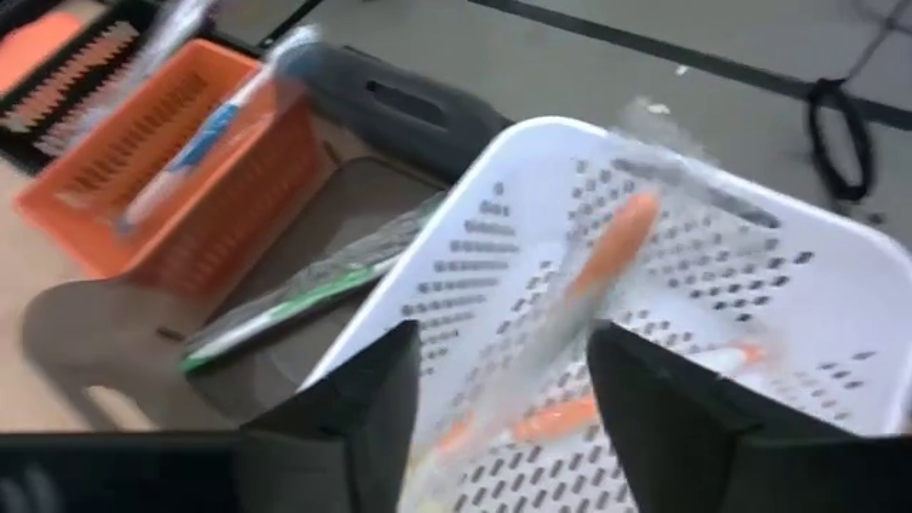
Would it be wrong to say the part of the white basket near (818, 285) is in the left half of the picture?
Yes.
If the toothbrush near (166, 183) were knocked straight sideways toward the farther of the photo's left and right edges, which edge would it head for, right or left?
Right.
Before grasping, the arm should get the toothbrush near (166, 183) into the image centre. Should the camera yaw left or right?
Left.
